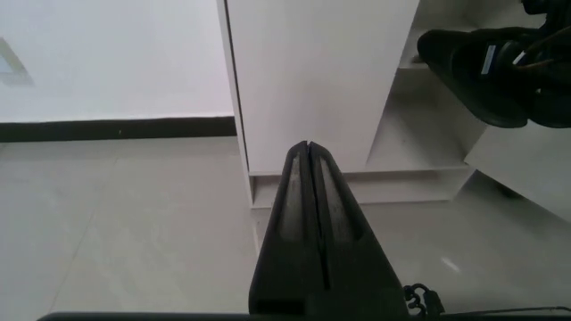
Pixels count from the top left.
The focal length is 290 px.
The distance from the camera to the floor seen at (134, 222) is 0.53 m.
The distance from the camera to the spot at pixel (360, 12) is 0.29 m.
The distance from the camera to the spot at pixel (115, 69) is 0.54 m.
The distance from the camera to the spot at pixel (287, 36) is 0.31 m.
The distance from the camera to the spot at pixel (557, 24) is 0.24 m.
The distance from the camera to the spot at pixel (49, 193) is 0.57 m.
